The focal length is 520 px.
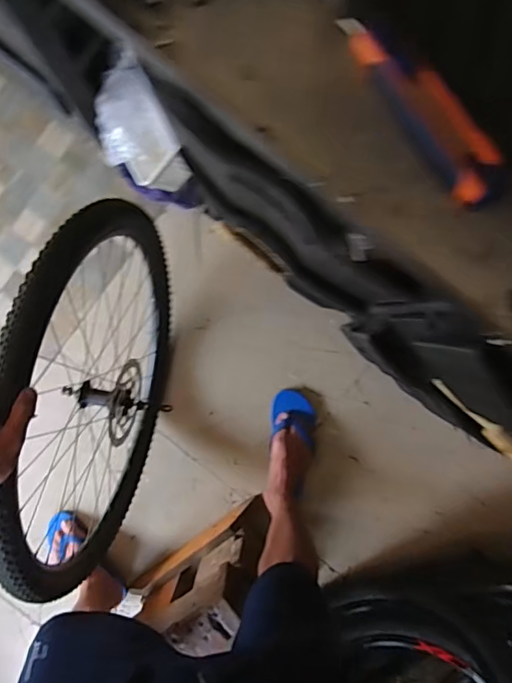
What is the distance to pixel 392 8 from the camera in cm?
35.5

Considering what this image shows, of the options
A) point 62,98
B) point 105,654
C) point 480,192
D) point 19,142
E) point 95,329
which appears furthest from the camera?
point 19,142

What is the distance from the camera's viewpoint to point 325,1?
359 mm

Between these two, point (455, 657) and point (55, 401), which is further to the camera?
point (455, 657)

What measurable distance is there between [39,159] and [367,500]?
3.718 feet

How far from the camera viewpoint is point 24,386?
59.5 centimetres

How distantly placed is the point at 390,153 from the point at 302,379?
0.907 metres

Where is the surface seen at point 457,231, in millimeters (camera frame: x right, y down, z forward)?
(139, -75, 367)

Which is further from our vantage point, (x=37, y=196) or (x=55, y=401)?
(x=37, y=196)

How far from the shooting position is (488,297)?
1.182ft

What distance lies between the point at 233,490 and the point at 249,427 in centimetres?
16.2

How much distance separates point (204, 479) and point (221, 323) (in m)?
0.385

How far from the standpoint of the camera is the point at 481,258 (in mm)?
364

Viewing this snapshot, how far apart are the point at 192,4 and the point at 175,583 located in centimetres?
109.7

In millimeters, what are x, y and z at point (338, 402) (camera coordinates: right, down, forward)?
(198, 149, 1236)

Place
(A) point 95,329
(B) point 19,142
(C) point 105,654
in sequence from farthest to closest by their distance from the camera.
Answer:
(B) point 19,142, (A) point 95,329, (C) point 105,654

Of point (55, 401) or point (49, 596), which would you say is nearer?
point (49, 596)

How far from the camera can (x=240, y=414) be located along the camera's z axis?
1.257 metres

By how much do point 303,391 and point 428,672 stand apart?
77.3 centimetres

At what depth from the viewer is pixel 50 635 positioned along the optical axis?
2.518ft

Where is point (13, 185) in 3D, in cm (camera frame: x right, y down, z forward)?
(-57.7, -36.9, 123.3)

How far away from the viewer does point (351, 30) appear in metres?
0.350

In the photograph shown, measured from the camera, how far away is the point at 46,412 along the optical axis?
34.26 inches
